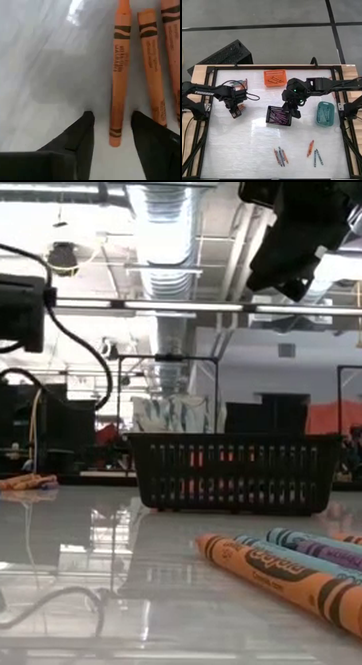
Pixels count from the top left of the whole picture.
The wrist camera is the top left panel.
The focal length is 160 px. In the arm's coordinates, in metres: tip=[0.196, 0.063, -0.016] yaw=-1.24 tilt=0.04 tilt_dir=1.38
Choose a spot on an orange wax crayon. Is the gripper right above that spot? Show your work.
Orange wax crayon: at (119, 75)
Spot straight below the gripper: (113, 118)
Error right in the picture ≈ 0.001 m
Error up in the picture ≈ 0.034 m
Picture right, in the arm's axes = (cos(yaw), sin(yaw)) = (cos(-1.24), sin(-1.24)) = (0.325, -0.946)
Picture up, in the arm's axes = (-sin(yaw), cos(yaw)) = (0.946, 0.325)
Move = error right * picture right + error up * picture up = 0.001 * (0.325, -0.946) + 0.034 * (0.946, 0.325) = (0.032, 0.010) m
Target = tip + move = (0.196, 0.063) + (0.032, 0.010) = (0.228, 0.073) m
Distance to move = sqrt(0.032^2 + 0.010^2) = 0.034 m
Lined up (within 0.02 m)? 0.034 >= 0.02, so no
